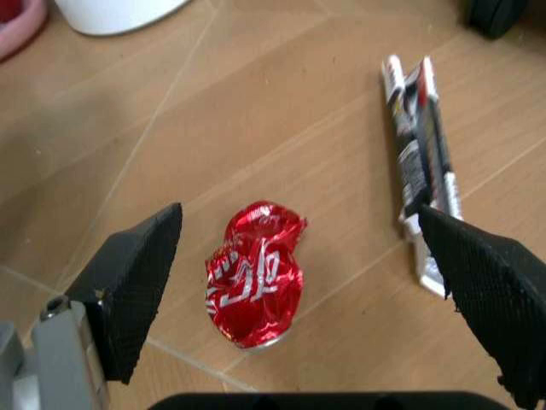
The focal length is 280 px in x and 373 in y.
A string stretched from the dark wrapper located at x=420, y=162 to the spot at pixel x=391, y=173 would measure 4.5 cm.
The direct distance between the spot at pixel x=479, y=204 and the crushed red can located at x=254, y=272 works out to 22.2 cm.
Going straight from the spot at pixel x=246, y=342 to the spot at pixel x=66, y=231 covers 26.2 cm.
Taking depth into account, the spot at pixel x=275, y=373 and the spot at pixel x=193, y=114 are 27.5 cm apart.
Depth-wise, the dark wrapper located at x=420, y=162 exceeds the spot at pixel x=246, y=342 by 4.1 cm.
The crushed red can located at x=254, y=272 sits 21.4 cm from the camera.
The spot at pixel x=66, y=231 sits 32.9 cm from the camera.
